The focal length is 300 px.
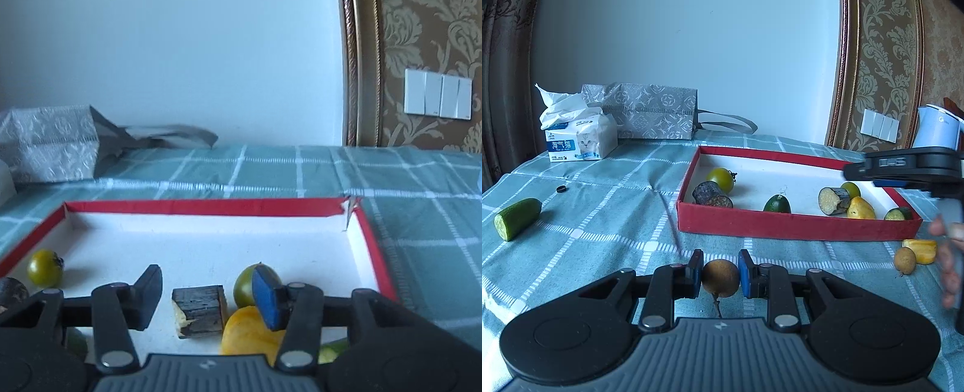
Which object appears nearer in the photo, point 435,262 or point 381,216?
point 435,262

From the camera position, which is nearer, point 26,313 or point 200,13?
point 26,313

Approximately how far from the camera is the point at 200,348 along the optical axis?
0.606 ft

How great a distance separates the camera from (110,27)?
60.8cm

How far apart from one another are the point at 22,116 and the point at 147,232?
34.3cm

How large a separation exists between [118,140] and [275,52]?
0.366 metres

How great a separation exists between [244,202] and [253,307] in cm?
13.1

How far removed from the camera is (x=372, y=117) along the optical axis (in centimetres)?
55.6

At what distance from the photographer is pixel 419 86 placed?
0.511 metres

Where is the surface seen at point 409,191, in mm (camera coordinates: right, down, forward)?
(224, -5, 363)

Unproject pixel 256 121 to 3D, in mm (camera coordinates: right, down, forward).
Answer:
(35, -166, 670)

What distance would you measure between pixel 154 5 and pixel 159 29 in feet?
0.207

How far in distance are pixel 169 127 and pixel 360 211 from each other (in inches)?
14.72

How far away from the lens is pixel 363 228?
0.249 meters

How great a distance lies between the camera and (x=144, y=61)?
64.0 cm

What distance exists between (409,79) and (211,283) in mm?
541

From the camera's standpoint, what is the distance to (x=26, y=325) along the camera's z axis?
2.58 inches

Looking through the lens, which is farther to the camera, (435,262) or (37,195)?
(37,195)

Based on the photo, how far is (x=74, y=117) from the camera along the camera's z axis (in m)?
0.412

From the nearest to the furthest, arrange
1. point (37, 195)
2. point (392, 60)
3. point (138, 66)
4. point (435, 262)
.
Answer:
point (435, 262)
point (37, 195)
point (392, 60)
point (138, 66)

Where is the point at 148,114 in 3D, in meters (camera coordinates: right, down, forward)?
(-0.219, -0.196, 0.696)

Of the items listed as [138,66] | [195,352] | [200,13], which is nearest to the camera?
[195,352]

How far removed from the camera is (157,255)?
27.3cm
